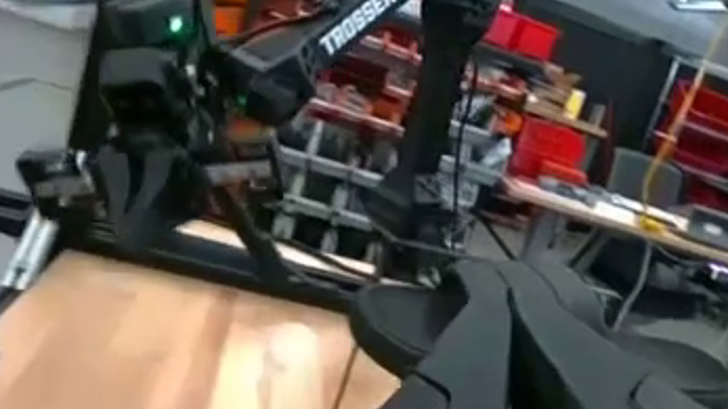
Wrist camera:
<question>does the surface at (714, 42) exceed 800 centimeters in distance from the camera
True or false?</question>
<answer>False.</answer>
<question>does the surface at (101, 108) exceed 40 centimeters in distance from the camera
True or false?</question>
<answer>True.</answer>
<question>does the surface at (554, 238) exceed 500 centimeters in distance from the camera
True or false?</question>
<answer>False.</answer>
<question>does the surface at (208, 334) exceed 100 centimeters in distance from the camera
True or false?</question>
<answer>False.</answer>
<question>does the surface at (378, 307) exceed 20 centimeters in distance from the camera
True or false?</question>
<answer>True.</answer>
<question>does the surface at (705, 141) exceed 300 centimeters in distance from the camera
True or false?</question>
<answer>True.</answer>
